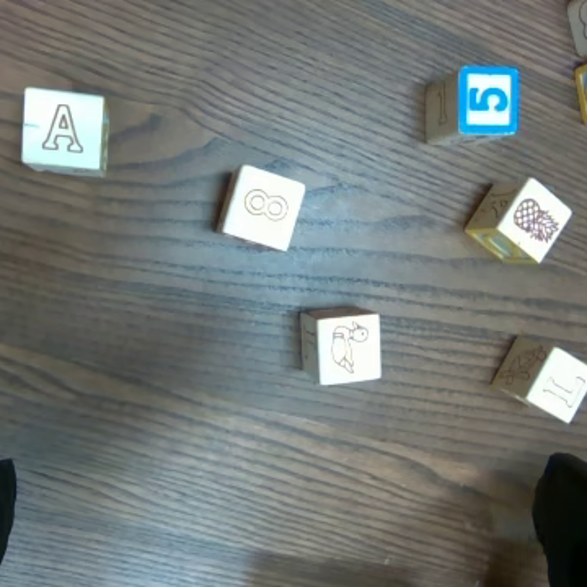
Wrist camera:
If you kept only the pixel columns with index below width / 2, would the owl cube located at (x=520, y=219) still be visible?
No
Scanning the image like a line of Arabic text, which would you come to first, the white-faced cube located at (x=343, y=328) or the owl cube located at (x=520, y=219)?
The owl cube
